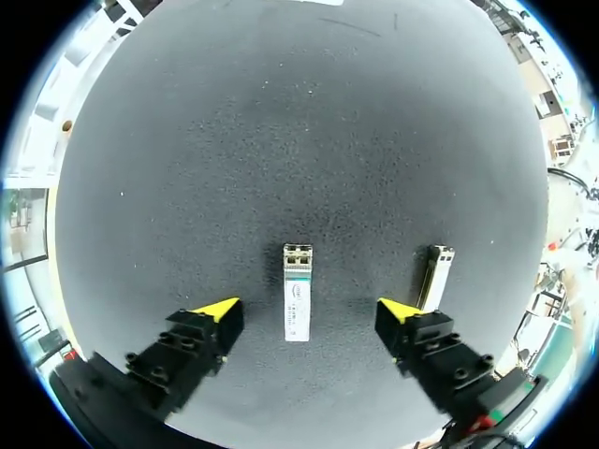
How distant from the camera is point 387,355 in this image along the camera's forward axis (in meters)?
0.115

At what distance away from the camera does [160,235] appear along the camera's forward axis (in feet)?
0.322

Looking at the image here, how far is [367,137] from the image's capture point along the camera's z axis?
0.335ft

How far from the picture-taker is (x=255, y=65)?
0.305ft

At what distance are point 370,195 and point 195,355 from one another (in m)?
0.113

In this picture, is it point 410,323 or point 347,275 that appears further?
point 347,275

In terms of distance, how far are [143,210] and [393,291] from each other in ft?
0.558

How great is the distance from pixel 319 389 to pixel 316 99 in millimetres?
200

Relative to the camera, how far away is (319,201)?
10.3cm

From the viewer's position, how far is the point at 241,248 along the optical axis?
10.2cm

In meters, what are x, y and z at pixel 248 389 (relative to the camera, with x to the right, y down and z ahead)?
(-0.047, 0.125, 0.110)

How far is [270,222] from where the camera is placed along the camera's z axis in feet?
0.336

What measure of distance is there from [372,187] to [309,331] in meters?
0.093

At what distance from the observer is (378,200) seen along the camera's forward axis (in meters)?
0.105

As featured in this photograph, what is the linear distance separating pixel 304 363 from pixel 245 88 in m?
0.182

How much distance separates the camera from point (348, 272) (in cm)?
10.7

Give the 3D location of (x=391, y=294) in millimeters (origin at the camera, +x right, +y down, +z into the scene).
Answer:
(52, 41, 110)

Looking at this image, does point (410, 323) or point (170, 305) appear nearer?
point (410, 323)

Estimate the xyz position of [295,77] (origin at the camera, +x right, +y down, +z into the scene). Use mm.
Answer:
(-8, -94, 96)

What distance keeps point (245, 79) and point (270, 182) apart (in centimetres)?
7.4
